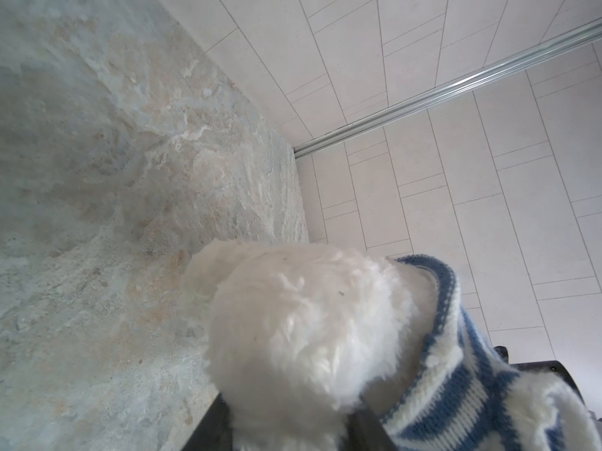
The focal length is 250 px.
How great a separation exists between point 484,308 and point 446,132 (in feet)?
1.593

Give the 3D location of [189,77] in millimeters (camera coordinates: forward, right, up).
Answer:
(435, -193, 236)

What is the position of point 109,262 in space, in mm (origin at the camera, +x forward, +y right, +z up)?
(238, -190, -34)

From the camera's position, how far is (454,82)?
781 mm

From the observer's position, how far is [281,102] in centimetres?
72.6

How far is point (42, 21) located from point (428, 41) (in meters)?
0.713

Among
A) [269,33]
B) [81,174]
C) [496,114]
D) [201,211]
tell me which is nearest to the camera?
[81,174]

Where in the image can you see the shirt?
(459, 382)

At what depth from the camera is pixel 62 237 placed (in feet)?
0.682

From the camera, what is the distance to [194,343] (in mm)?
310

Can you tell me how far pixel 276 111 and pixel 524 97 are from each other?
676mm

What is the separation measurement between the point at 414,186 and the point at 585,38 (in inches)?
19.18

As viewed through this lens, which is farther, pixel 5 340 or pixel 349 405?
pixel 5 340

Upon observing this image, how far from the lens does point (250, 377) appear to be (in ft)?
0.236

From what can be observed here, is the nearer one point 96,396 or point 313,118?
point 96,396

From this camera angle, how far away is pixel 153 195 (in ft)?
1.006

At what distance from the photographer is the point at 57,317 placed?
19.0 centimetres

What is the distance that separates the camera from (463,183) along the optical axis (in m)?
0.766
